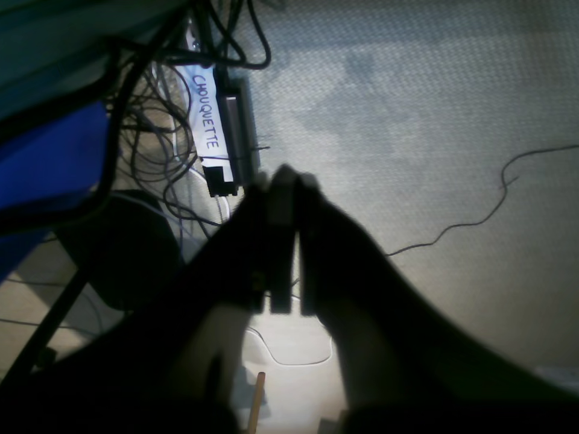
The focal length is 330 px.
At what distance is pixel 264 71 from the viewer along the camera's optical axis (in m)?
0.62

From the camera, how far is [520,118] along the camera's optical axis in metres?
0.68

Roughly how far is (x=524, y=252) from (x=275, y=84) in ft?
2.61

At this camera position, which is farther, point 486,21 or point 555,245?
point 555,245

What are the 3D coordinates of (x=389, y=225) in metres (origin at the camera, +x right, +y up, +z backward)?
(0.252, -0.022, -0.839)

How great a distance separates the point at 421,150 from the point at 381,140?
0.309 ft

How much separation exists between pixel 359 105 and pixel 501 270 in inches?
25.88

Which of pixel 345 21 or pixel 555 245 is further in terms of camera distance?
pixel 555 245

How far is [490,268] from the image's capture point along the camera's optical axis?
93.0 centimetres

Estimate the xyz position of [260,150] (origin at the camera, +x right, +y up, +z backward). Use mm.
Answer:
(-62, 143, -715)

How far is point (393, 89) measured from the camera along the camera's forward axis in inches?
25.24

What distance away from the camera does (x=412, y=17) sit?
0.57m

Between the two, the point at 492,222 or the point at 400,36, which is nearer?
the point at 400,36

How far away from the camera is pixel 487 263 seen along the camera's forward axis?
918mm

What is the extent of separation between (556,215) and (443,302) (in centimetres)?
38.4

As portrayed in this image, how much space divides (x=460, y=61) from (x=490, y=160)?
0.783 feet

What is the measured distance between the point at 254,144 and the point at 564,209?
771mm

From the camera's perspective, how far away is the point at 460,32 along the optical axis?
0.58 metres

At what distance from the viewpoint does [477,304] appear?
102.2 centimetres

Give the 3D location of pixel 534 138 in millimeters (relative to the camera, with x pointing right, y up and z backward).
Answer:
(521, 168, -702)

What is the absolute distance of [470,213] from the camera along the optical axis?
819mm
